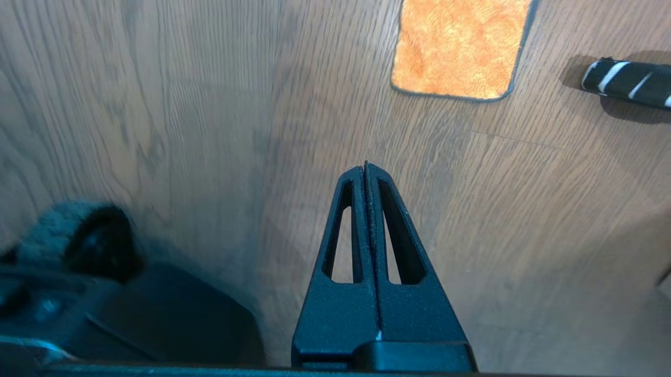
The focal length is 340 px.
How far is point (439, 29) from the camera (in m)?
0.359
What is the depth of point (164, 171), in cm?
45.4
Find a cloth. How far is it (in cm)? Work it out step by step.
Position in the image: (461, 47)
Endpoints: (398, 38), (519, 51)
Apparent size = sqrt((519 - 398)^2 + (51 - 38)^2) = 122 px
Actual size: about 13.2 cm
Depth = focal length * actual size / apparent size = 340 * 13.2 / 122 = 36.8 cm
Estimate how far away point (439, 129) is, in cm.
41.2
